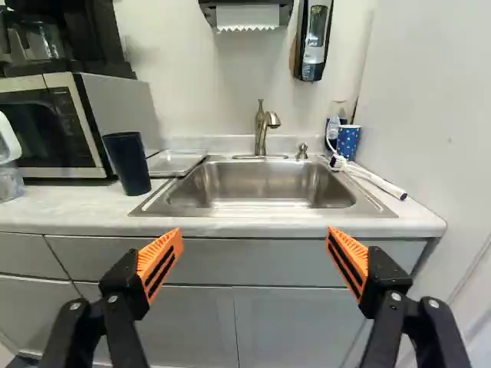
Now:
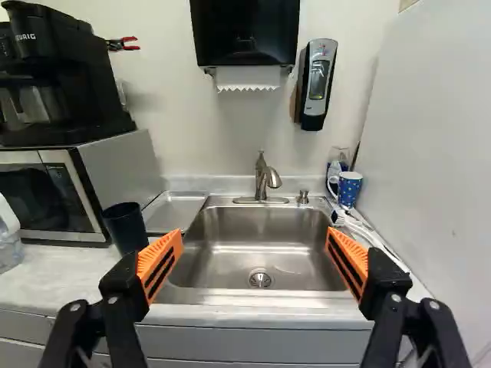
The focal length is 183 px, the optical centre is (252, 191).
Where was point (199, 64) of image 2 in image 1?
[199, 2]
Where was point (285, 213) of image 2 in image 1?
[285, 168]
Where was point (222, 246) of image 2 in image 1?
[221, 202]
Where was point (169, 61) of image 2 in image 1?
[170, 14]
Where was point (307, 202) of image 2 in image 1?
[306, 158]
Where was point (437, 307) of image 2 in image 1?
on the gripper
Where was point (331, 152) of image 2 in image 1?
[330, 109]
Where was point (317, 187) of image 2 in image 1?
[317, 145]
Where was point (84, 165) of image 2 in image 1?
[86, 94]
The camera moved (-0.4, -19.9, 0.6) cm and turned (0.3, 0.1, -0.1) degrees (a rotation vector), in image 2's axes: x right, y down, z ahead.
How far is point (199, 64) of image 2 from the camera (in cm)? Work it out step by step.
Same point in image 1: (199, 2)
Lens distortion: too large to triangulate
Depth by eye ≈ 53.9 cm
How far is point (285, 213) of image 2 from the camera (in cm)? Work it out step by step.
Same point in image 1: (285, 168)
Lens distortion: small
With the camera's turn undone = (285, 168) rotated by (-0.3, -0.1, 0.1) degrees = (285, 169)
Shift in y = 169 - 213 = -44 px
Pixels from centre = 169 - 191 = -22 px
Depth = (focal length × move down - pixels from centre × move ahead) / shift = (183 × (-19.9) - (-22) × 0.6) / (-44) = (-3641.7 - (-13.2)) / (-44) = -3628.5 / (-44) = 82.5 cm
